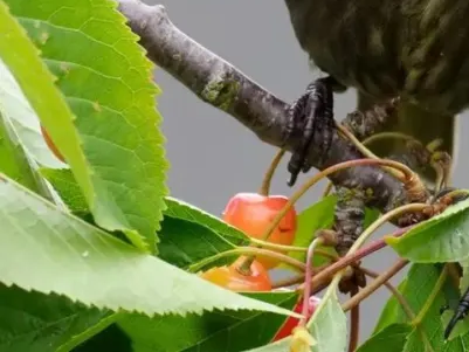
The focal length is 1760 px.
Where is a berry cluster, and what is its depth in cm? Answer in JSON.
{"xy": [257, 228], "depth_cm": 44.7}
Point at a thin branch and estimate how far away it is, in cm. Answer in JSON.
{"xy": [241, 96], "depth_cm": 49.3}
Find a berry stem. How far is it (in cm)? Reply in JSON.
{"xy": [335, 171], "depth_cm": 43.0}
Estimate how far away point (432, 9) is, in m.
0.555
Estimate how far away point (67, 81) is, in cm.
34.3
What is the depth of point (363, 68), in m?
0.595
